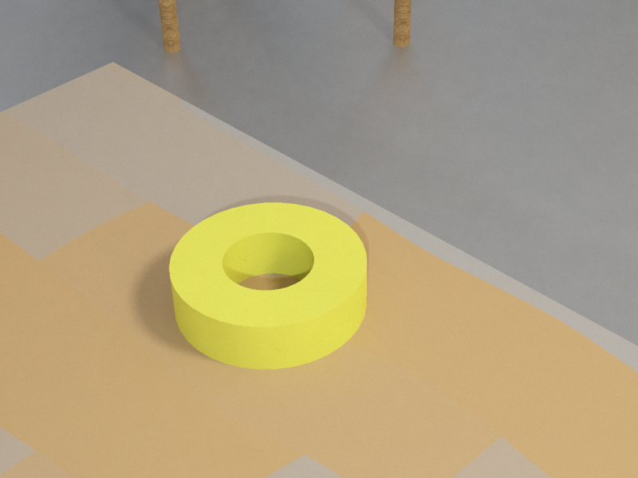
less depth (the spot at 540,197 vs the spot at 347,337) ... the spot at 347,337
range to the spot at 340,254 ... 388 millimetres
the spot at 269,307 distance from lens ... 367 millimetres
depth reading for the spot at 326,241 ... 394 millimetres
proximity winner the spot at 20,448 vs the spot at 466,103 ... the spot at 20,448
